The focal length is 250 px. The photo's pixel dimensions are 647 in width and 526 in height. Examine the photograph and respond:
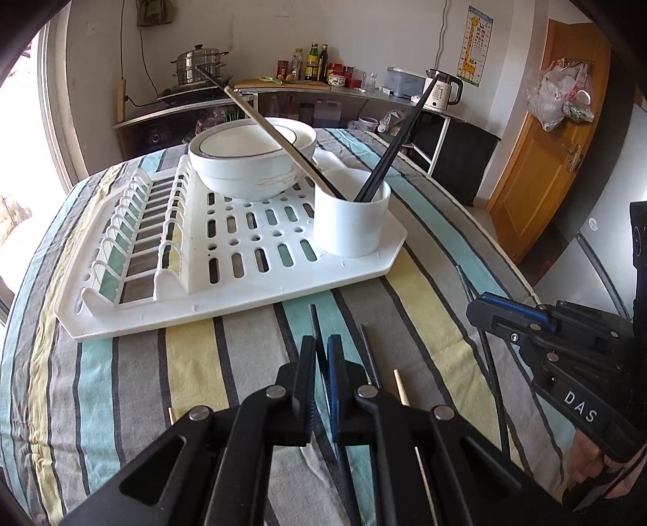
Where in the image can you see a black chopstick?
(314,324)

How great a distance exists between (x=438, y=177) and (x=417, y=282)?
174.8 cm

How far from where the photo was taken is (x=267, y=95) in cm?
107.6

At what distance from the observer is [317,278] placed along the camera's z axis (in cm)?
21.1

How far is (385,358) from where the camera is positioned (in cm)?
18.4

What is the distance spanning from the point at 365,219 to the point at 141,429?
0.245 m

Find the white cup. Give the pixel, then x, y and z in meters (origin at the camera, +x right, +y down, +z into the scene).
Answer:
(351, 219), at (0.026, -0.048, 0.198)

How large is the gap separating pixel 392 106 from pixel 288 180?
5.220ft

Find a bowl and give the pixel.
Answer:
[251,162]

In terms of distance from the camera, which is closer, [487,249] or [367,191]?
[367,191]

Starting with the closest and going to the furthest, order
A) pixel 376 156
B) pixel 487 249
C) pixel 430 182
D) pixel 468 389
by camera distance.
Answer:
pixel 468 389, pixel 487 249, pixel 430 182, pixel 376 156

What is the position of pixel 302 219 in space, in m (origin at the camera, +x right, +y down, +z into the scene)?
(-0.019, -0.064, 0.269)

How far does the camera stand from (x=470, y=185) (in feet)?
5.383

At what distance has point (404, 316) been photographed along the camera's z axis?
8.28 inches

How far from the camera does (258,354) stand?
0.176 meters

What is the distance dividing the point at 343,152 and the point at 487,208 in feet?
6.559

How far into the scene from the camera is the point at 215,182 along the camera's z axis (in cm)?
23.4

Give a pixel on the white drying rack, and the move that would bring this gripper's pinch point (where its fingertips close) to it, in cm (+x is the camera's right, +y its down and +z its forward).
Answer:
(227,300), offset (-7.4, -1.8, 5.8)

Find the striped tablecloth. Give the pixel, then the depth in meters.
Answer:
[190,352], 0.168 meters

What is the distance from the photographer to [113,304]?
167mm

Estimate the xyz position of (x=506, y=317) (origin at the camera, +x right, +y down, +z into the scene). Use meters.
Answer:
(0.107, 0.022, 0.112)

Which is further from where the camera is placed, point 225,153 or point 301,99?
point 301,99
